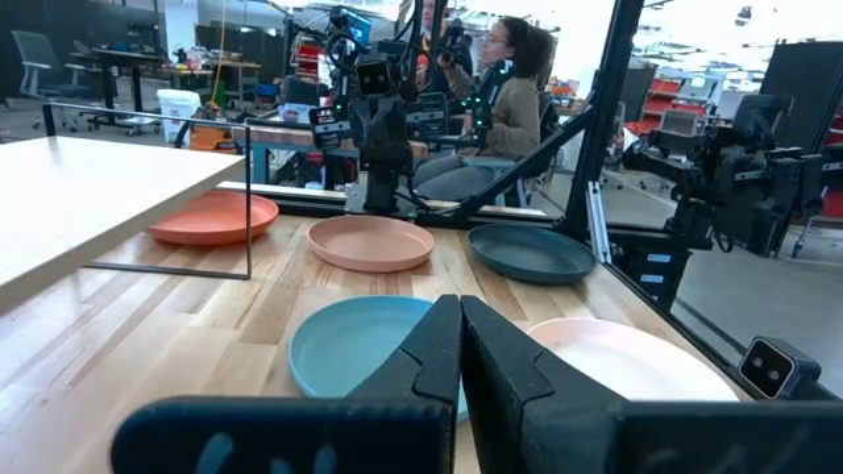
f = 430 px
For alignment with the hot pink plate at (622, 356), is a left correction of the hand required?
No
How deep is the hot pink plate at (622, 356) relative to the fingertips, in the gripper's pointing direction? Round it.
~28 cm
